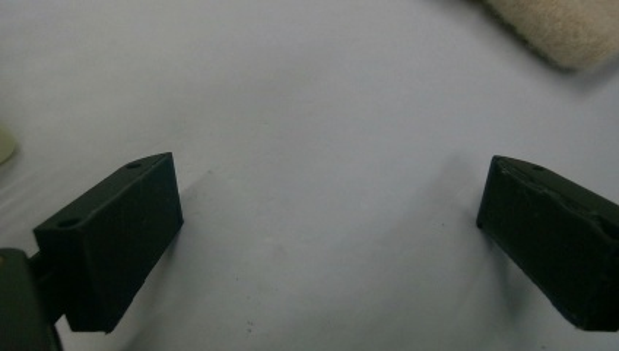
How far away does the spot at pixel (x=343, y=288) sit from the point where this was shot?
The camera is 0.089 meters from the spot at pixel (x=343, y=288).
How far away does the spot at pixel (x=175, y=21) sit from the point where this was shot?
The camera is 0.131 meters from the spot at pixel (x=175, y=21).
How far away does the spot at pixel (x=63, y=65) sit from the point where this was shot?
The camera is 0.120 meters from the spot at pixel (x=63, y=65).
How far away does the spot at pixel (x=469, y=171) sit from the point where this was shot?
The camera is 0.106 meters from the spot at pixel (x=469, y=171).
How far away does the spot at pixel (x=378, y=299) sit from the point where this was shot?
The camera is 0.088 meters from the spot at pixel (x=378, y=299).
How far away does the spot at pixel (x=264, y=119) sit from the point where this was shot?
The camera is 0.112 meters from the spot at pixel (x=264, y=119).
